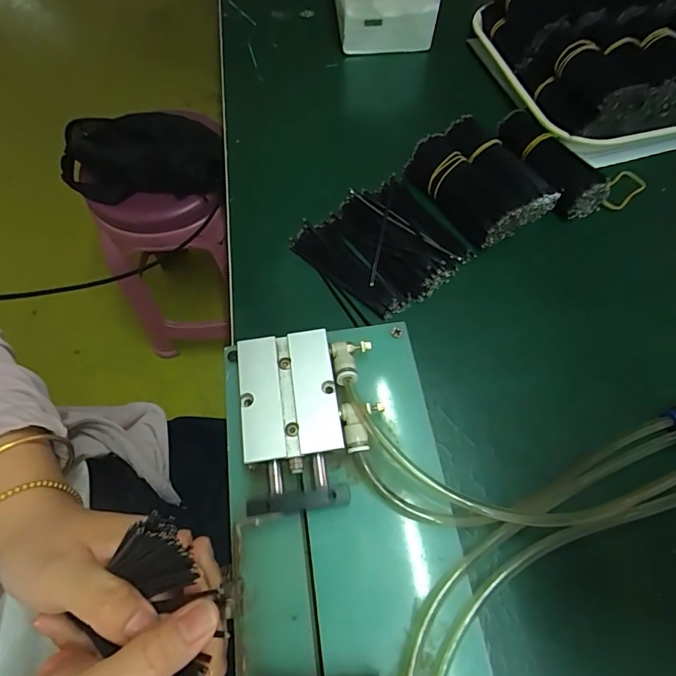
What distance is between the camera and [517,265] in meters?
0.33

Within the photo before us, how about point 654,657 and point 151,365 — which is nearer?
point 654,657

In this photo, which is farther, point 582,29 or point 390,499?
point 582,29

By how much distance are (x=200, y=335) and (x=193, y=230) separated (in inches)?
12.86

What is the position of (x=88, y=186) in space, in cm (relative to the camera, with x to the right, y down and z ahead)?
(-42.9, -26.0, 73.8)

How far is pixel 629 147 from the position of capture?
37.1cm

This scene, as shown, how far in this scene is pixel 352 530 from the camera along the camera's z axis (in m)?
0.23

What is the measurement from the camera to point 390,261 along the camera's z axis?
0.32 meters

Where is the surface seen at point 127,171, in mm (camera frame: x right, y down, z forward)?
(-358, -283, 731)

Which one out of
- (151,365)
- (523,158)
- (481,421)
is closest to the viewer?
(481,421)

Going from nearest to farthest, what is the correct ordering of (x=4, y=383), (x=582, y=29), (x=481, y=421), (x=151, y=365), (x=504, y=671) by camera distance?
(x=504, y=671), (x=481, y=421), (x=4, y=383), (x=582, y=29), (x=151, y=365)

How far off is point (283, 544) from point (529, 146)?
1.126ft

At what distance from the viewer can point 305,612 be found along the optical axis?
0.21 m

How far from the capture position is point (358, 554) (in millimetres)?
228

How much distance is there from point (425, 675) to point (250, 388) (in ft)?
0.54

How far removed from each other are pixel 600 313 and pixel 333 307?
0.666ft

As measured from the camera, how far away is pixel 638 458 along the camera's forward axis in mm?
253

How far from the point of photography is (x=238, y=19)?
1.607 feet

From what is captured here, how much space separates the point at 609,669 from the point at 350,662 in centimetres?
13.2

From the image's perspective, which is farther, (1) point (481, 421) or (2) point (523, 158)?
(2) point (523, 158)

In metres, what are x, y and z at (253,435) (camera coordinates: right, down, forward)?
(-0.046, 0.053, 0.235)

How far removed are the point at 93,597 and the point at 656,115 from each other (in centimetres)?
51.6

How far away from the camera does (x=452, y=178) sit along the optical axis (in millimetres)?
343
